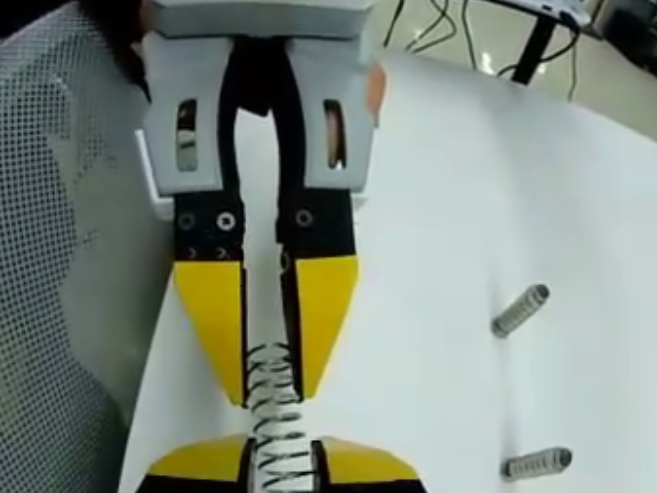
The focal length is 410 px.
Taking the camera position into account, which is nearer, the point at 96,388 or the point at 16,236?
the point at 16,236

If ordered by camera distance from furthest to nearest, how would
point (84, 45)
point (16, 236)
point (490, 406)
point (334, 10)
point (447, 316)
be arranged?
point (447, 316) → point (490, 406) → point (84, 45) → point (16, 236) → point (334, 10)

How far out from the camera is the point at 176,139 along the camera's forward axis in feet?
0.408

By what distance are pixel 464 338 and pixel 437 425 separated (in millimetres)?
68

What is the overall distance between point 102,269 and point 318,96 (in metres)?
0.177

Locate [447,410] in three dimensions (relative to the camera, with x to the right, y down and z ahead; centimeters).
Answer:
(7.9, 10.4, 24.5)

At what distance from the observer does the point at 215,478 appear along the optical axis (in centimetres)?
8.1

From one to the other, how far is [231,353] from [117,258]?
0.514 feet

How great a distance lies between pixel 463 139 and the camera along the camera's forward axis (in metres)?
0.408

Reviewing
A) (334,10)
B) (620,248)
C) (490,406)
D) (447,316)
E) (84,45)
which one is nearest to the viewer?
(334,10)

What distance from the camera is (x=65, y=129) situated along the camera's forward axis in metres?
0.194

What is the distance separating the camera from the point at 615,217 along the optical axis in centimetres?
39.6

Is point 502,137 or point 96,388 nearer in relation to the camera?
point 96,388

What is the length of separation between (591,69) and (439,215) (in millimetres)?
3509

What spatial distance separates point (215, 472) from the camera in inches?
3.29

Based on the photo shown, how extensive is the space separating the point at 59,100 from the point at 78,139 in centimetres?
2.8

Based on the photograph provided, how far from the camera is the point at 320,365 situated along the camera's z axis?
129mm

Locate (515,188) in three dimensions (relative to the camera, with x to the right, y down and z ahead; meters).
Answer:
(0.188, -0.059, 0.380)

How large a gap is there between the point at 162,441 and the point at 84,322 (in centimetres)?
8.5

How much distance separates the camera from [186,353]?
0.237 meters

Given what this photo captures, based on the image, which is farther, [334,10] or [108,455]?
[108,455]

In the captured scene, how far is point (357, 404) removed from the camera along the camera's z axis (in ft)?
0.783

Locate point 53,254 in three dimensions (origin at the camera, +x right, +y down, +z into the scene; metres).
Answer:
(-0.151, 0.003, 0.191)
